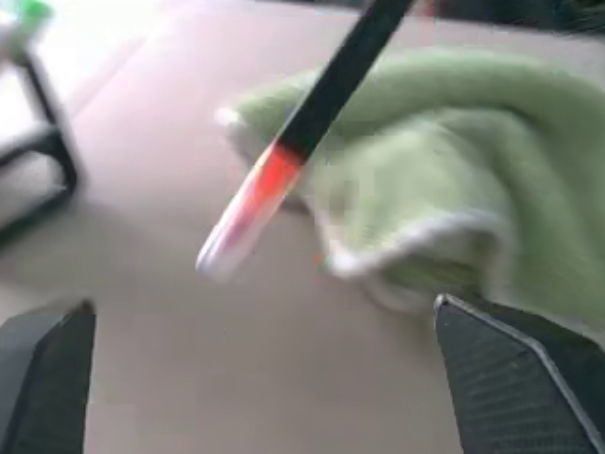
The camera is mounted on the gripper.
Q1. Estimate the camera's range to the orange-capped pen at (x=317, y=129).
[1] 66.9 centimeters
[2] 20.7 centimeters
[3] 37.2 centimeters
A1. 2

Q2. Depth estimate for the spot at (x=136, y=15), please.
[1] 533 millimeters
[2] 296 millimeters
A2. 1

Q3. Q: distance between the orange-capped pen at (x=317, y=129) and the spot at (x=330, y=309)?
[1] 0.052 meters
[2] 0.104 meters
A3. 2

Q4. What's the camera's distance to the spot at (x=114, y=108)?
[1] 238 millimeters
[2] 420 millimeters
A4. 2

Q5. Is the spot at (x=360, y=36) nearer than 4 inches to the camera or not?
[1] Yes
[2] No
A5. 2

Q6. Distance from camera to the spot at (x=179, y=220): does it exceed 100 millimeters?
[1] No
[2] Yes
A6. 2

